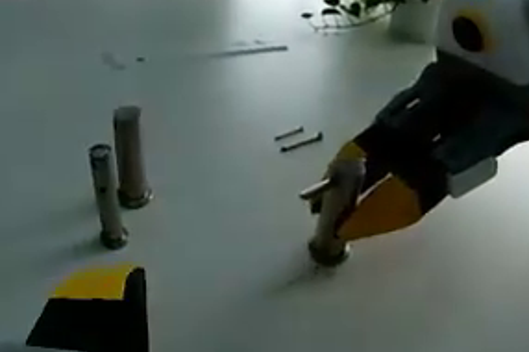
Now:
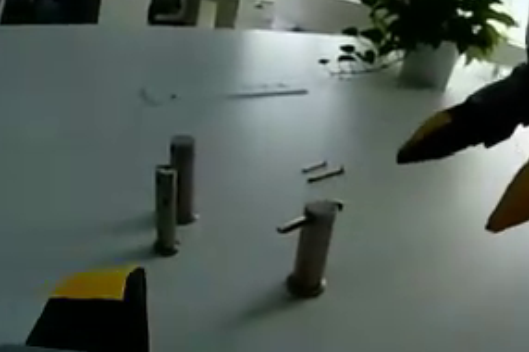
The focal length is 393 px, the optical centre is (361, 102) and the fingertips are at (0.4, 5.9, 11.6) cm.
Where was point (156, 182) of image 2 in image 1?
[92, 166]
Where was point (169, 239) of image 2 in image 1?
[114, 229]
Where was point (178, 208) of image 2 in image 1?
[122, 192]
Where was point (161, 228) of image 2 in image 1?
[104, 218]
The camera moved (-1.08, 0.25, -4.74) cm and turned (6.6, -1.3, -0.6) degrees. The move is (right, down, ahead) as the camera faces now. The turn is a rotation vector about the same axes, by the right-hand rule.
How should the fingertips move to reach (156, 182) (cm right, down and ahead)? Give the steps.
Same point in image 1: (92, 166)
Lens distortion: too large to triangulate
Estimated depth ≈ 21.3 cm
Right of the camera ≈ -12.6 cm
Down from the camera ≈ 4.9 cm
From the fingertips = (right, down, depth) - fingertips = (-12.6, 4.9, 21.3) - (0.4, 5.9, 11.6) = (-13.0, -1.0, 9.7) cm
Would closing now pinch that exact spot? no
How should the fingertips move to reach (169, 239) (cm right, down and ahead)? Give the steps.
Same point in image 1: (114, 229)
Lens distortion: too large to triangulate
Estimated depth ≈ 22.6 cm
Right of the camera ≈ -12.8 cm
Down from the camera ≈ 9.1 cm
From the fingertips = (right, down, depth) - fingertips = (-12.8, 9.1, 22.6) - (0.4, 5.9, 11.6) = (-13.2, 3.2, 11.0) cm
Would closing now pinch that exact spot? no
